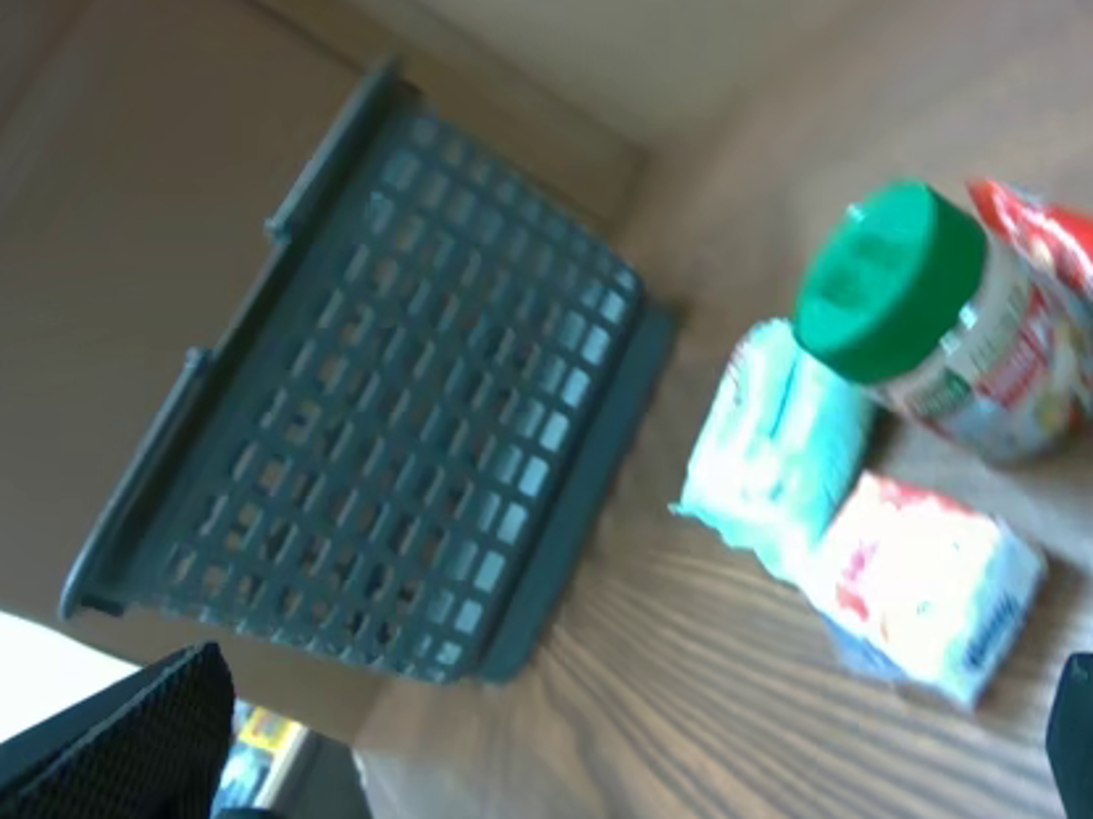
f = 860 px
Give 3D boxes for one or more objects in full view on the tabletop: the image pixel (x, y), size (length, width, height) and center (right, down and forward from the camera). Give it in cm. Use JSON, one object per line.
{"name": "white and red packet", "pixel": [934, 584], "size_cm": [6.3, 5.4, 3.0], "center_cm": [12.3, 5.7, 26.9]}

